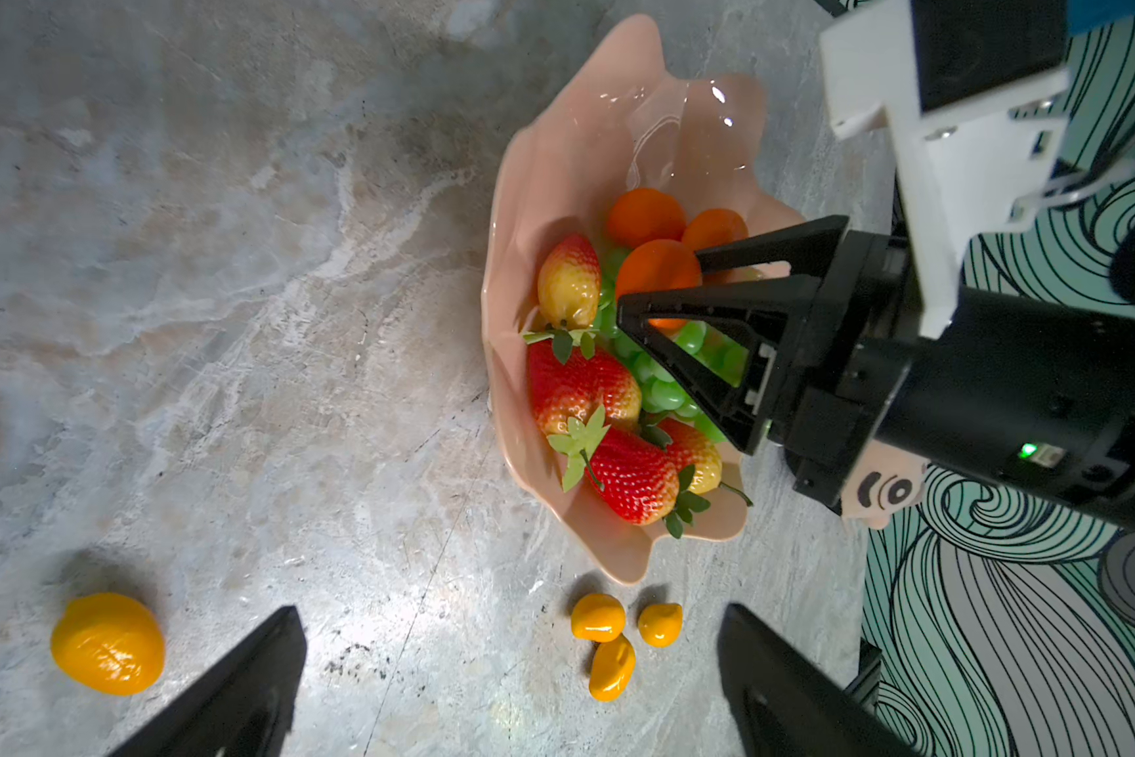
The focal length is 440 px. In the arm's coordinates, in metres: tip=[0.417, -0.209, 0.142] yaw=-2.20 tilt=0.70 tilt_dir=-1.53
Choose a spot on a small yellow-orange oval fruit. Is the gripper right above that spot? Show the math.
Small yellow-orange oval fruit: at (598, 618)
Spot straight below the gripper: (357, 473)
Offset right in the picture ≈ 0.140 m
Offset up in the picture ≈ -0.104 m
Picture right, in the arm's axes = (cos(yaw), sin(yaw)) = (cos(-2.20), sin(-2.20)) = (-0.589, -0.808)
Picture up, in the arm's axes = (-sin(yaw), cos(yaw)) = (0.808, -0.589)
Move = offset right × picture right + offset up × picture up = 0.140 × (-0.589, -0.808) + (-0.104) × (0.808, -0.589) = (-0.166, -0.052) m
Target = tip + move = (0.417, -0.209) + (-0.166, -0.052) = (0.251, -0.261) m
Length of the move = √((-0.166)² + (-0.052)²) = 0.174 m
Lined up (within 0.02 m)? 0.174 ≥ 0.02, so no
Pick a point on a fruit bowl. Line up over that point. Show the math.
Fruit bowl: at (633, 126)
Spot straight below the gripper: (357, 473)
Offset right in the picture ≈ 0.135 m
Offset up in the picture ≈ 0.163 m
Picture right, in the arm's axes = (cos(yaw), sin(yaw)) = (cos(-2.20), sin(-2.20)) = (-0.589, -0.808)
Picture up, in the arm's axes = (-sin(yaw), cos(yaw)) = (0.808, -0.589)
Move = offset right × picture right + offset up × picture up = 0.135 × (-0.589, -0.808) + 0.163 × (0.808, -0.589) = (0.052, -0.205) m
Target = tip + move = (0.417, -0.209) + (0.052, -0.205) = (0.469, -0.414) m
Length of the move = √(0.052² + (-0.205)²) = 0.211 m
Already lined up (within 0.02 m)? 0.211 ≥ 0.02, so no
